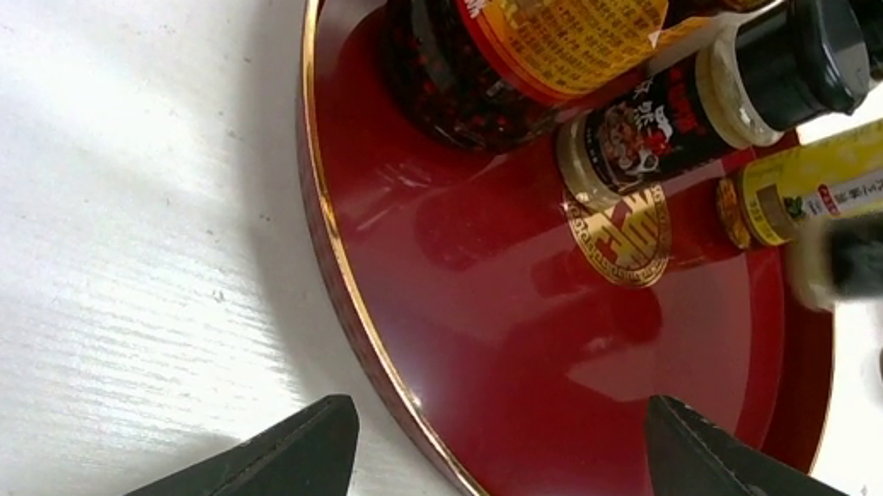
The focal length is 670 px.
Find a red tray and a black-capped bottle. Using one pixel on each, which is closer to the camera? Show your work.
Red tray: at (515, 319), depth ≈ 23.4 cm
Black-capped bottle: at (788, 67), depth ≈ 19.3 cm
Comparison: 19.3 < 23.4
Closer: black-capped bottle
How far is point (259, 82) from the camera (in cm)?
18.7
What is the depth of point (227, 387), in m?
0.167
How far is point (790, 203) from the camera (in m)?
0.310
